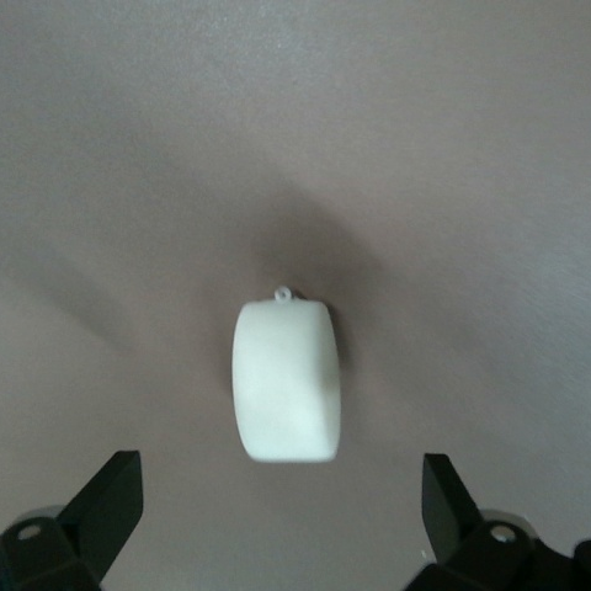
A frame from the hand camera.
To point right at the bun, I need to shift 0 cm to the right and 3 cm up.
